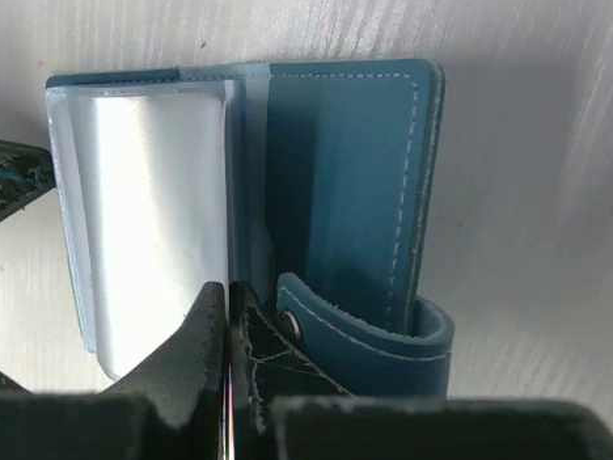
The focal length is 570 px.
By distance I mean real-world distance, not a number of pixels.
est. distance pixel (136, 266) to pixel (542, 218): 11.1 centimetres
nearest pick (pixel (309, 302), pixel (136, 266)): pixel (309, 302)
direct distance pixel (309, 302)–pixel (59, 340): 14.9 centimetres
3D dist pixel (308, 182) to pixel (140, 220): 5.3 centimetres
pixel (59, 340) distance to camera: 22.9 centimetres
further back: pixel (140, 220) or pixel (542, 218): pixel (140, 220)
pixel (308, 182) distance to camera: 14.8 centimetres
